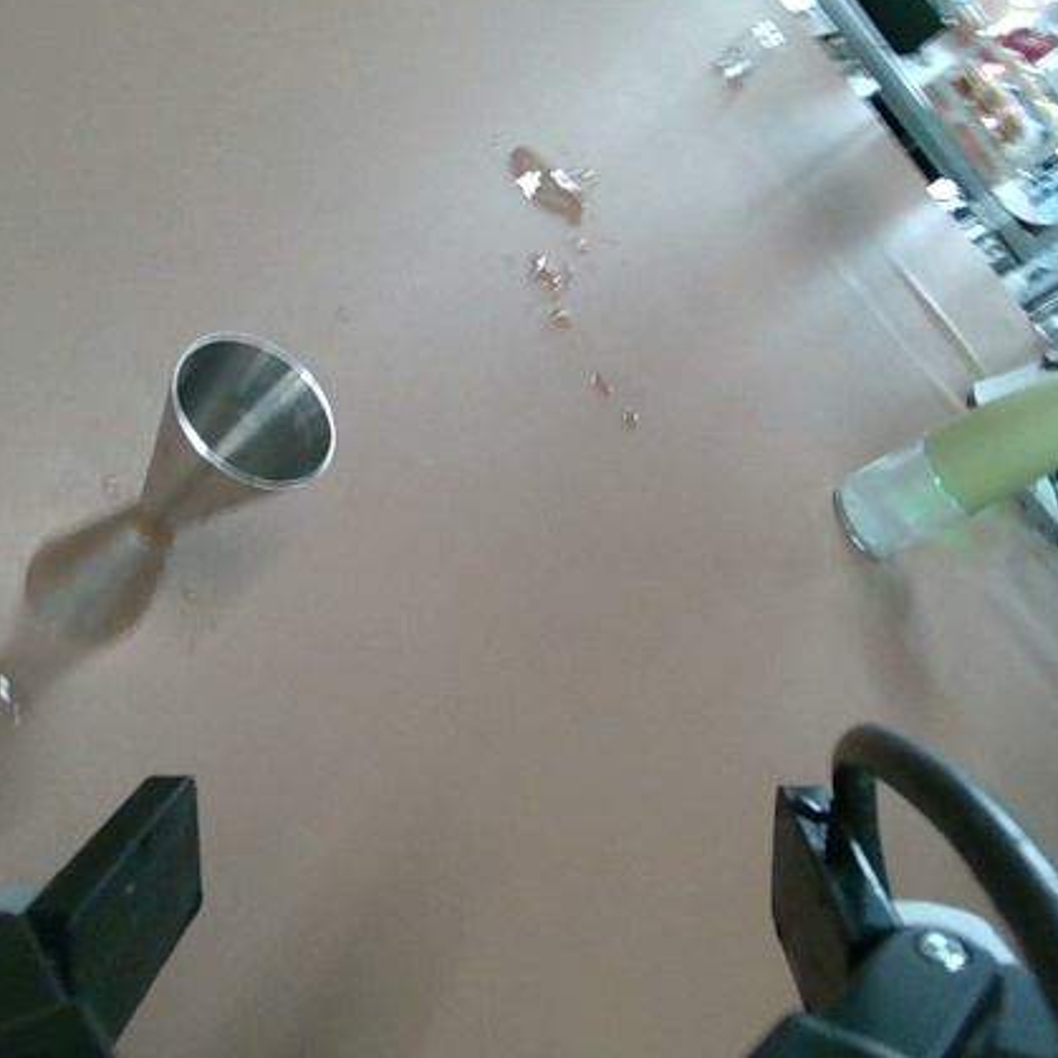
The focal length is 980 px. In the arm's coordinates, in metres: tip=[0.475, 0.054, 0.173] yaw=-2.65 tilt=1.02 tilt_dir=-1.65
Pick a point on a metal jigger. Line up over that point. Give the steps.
Metal jigger: at (246, 427)
Going straight down, the gripper lands at: (84, 1020)
Offset right in the image ≈ -0.030 m (measured parallel to the ground, though from here the point appears right of the landing spot)
Offset up in the image ≈ 0.132 m
Image right, in the arm's axes = (cos(yaw), sin(yaw)) = (cos(-2.65), sin(-2.65)) = (-0.882, -0.472)
Image up, in the arm's axes = (-sin(yaw), cos(yaw)) = (0.472, -0.882)
Move = offset right × image right + offset up × image up = -0.030 × (-0.882, -0.472) + 0.132 × (0.472, -0.882) = (0.089, -0.102) m
Target = tip + move = (0.475, 0.054) + (0.089, -0.102) = (0.564, -0.048) m
Distance to move = √(0.089² + (-0.102)²) = 0.135 m
Lined up to begin with (within 0.02 m)? 0.135 ≥ 0.02, so no
